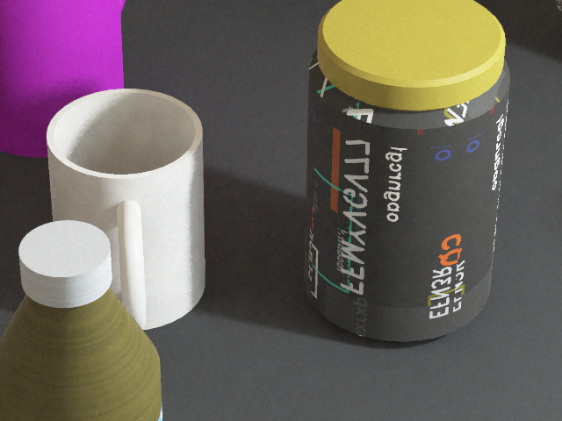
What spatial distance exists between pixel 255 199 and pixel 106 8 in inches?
4.61

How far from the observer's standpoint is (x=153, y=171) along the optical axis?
0.842 meters

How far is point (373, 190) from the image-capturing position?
82.9 centimetres

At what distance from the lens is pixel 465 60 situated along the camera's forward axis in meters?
0.811

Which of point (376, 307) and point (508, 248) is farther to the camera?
point (508, 248)

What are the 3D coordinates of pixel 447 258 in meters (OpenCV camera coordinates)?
(0.071, 0.020, 0.853)

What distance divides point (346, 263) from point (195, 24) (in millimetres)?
274

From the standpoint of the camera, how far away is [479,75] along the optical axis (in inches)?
31.76

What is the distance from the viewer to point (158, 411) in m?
0.692

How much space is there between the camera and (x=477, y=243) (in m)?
0.860

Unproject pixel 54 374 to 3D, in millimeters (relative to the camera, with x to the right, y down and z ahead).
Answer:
(-75, 55, 661)

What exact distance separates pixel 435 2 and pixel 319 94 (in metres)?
0.067

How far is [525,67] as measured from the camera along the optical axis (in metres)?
1.061

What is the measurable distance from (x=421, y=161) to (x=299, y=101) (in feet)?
0.739

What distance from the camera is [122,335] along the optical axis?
2.198 ft

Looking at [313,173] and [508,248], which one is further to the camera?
[508,248]

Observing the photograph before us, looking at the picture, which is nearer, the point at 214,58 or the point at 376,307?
the point at 376,307

